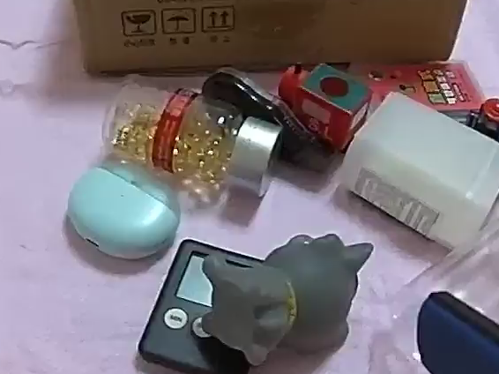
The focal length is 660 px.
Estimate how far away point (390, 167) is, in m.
0.336
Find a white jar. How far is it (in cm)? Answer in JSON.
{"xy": [425, 171], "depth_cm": 33.0}
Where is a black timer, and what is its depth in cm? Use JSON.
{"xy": [191, 317], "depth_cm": 30.4}
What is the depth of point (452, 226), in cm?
32.4
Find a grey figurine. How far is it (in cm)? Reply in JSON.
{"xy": [288, 295], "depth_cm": 27.0}
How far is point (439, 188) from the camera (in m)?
0.325
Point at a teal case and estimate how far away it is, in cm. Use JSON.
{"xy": [121, 211], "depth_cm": 33.1}
